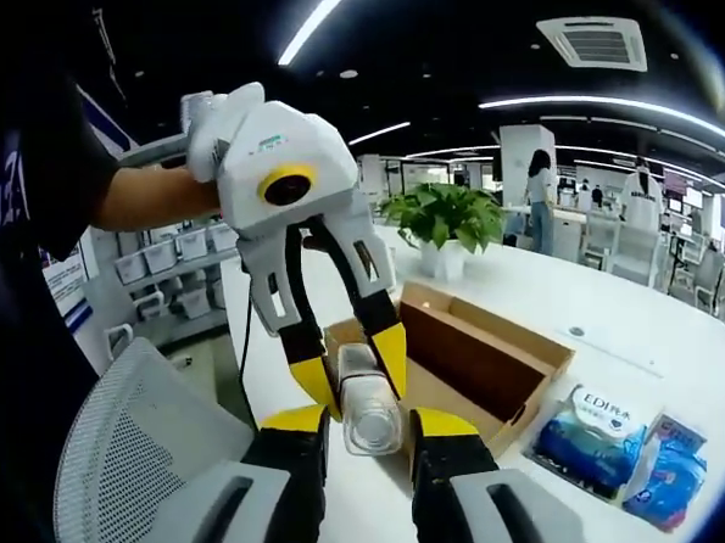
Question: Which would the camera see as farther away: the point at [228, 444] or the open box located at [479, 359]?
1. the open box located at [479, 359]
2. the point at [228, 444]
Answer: 1. the open box located at [479, 359]

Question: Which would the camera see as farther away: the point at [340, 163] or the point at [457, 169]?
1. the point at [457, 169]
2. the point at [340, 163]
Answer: 1. the point at [457, 169]

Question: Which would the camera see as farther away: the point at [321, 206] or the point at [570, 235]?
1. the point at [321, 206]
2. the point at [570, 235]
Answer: 2. the point at [570, 235]

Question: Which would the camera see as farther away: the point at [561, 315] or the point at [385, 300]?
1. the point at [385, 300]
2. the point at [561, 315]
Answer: 2. the point at [561, 315]

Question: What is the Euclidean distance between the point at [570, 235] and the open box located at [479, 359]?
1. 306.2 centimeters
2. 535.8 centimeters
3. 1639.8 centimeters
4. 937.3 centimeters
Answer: 1. 306.2 centimeters

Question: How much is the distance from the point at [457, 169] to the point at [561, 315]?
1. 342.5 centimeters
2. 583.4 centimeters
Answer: 2. 583.4 centimeters

